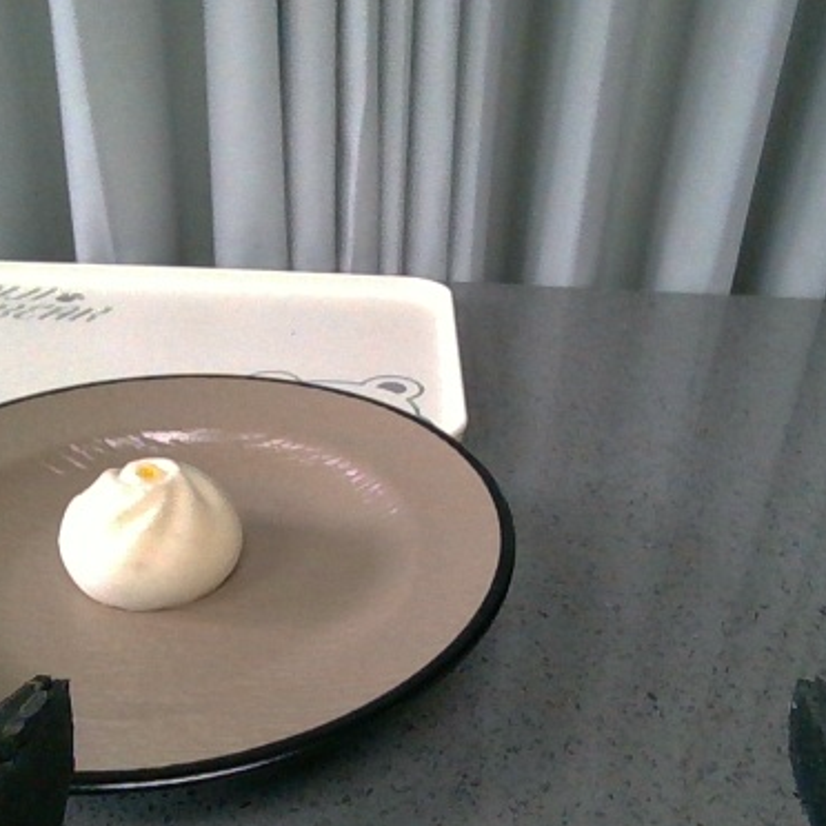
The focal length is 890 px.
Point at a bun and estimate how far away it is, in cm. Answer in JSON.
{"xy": [149, 534], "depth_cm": 26.8}
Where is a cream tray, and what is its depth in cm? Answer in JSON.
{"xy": [183, 329], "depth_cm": 58.4}
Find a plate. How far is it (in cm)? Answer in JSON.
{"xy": [360, 562], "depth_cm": 30.0}
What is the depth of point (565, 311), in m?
0.638
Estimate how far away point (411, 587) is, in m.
0.272
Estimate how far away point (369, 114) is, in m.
0.624
